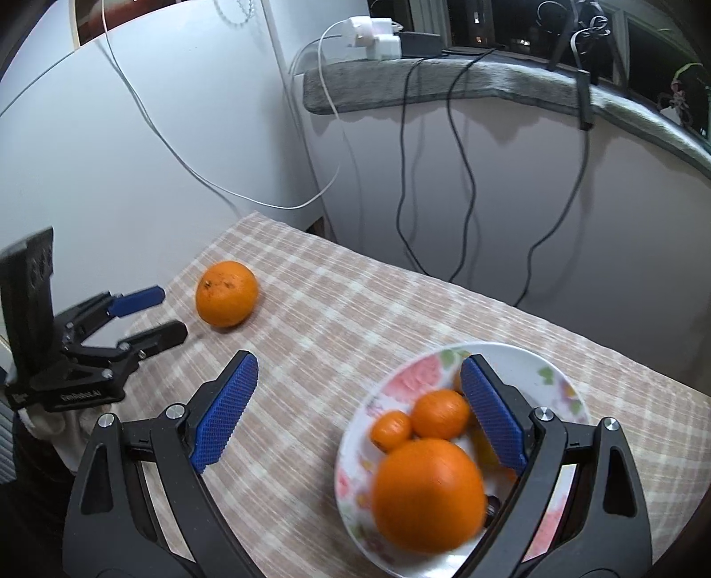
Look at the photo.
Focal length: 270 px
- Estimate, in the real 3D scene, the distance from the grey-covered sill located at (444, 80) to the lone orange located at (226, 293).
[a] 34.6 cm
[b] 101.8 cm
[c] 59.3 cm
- [a] 34.6 cm
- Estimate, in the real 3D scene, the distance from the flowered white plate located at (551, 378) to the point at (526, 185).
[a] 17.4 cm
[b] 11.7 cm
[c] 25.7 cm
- [c] 25.7 cm
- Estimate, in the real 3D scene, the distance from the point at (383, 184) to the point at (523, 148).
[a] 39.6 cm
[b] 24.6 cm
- [b] 24.6 cm
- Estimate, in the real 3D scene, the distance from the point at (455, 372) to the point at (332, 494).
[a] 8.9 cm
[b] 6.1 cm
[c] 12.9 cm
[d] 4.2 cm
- [c] 12.9 cm
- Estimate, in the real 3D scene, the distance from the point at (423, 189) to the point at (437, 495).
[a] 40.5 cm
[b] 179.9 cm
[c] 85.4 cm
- [a] 40.5 cm
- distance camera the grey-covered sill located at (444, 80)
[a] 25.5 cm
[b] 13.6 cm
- [a] 25.5 cm
